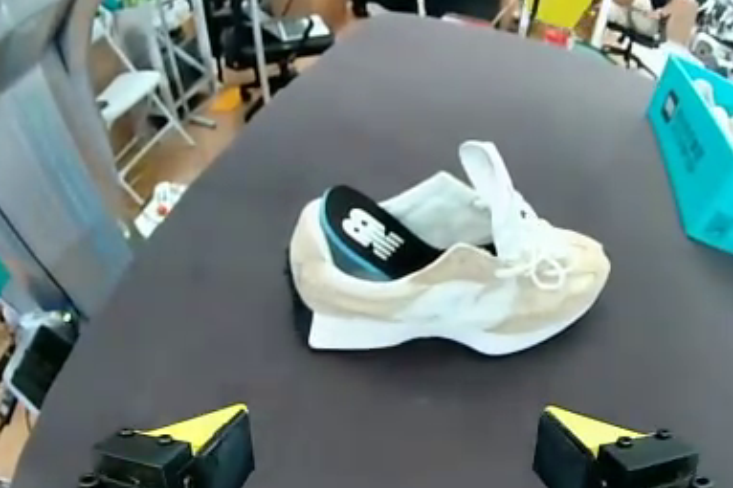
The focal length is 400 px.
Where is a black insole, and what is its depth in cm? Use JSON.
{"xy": [376, 247], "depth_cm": 29.7}
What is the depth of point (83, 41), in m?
0.45
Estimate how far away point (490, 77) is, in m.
0.66
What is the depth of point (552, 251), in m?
0.30
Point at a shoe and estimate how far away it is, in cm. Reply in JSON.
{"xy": [456, 261], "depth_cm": 26.9}
